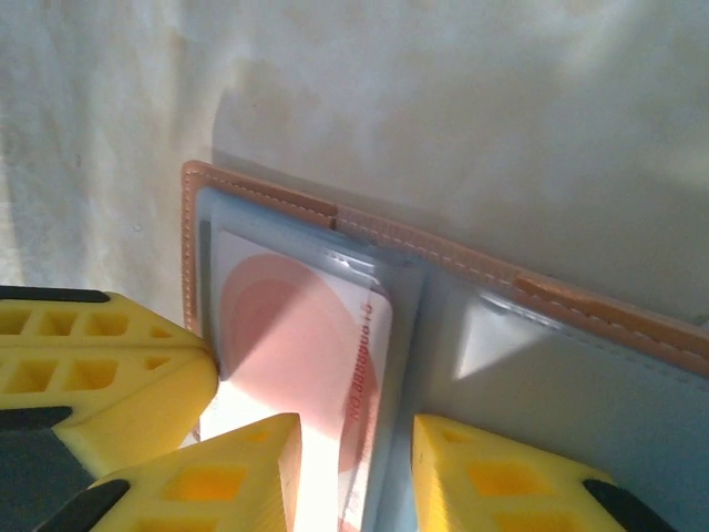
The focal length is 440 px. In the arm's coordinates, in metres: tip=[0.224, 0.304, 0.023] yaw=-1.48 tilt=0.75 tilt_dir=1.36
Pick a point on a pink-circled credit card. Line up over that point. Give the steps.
Pink-circled credit card: pixel (294, 345)
Where the gripper would land: (372, 425)
Gap right in the image ≈ -0.023 m
Gap up in the image ≈ 0.013 m
Image right, in the arm's axes = (cos(yaw), sin(yaw)) = (cos(-1.48), sin(-1.48)) = (0.091, -0.996)
Image up, in the arm's axes = (-sin(yaw), cos(yaw)) = (0.996, 0.091)
Move = gap right × image right + gap up × image up = -0.023 × (0.091, -0.996) + 0.013 × (0.996, 0.091) = (0.011, 0.024) m
New position = tip + move = (0.224, 0.304) + (0.011, 0.024) = (0.235, 0.328) m
Distance to move = √(0.011² + 0.024²) = 0.026 m
Lined up before moving (within 0.02 m)? 0.026 ≥ 0.02, so no
